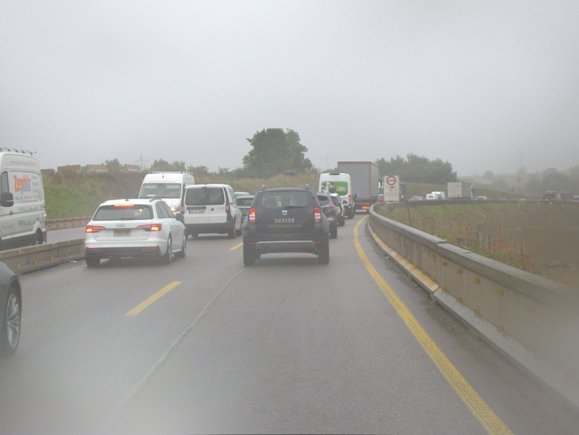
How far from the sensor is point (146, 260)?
25.2m

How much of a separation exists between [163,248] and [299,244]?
110 inches

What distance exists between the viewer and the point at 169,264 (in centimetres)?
2530

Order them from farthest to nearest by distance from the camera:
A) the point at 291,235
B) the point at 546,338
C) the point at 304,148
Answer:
the point at 304,148 > the point at 291,235 > the point at 546,338

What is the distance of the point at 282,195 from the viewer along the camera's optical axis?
2507 centimetres

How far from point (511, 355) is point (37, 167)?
19.7 metres

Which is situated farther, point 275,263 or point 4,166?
point 4,166

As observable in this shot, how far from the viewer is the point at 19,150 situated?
27.9 metres

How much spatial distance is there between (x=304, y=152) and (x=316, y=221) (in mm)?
6309

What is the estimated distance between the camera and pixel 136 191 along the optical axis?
82.7 ft

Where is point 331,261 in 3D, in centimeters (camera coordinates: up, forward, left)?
(-89, 2507, -85)

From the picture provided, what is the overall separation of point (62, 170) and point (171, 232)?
2.53 meters

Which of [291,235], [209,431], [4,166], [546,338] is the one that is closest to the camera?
[209,431]

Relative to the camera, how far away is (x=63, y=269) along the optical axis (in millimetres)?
25097

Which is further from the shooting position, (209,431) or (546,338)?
(546,338)

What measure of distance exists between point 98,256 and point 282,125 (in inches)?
179

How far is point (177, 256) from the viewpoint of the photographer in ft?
84.8

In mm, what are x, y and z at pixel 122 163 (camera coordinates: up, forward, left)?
(1096, 25204, 3403)

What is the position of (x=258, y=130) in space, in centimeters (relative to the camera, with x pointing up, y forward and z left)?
(175, 2500, 63)

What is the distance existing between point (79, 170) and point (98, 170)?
0.39 metres

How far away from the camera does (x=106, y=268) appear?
25173 mm

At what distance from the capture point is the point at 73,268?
2512cm

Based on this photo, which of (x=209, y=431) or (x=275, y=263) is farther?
(x=275, y=263)
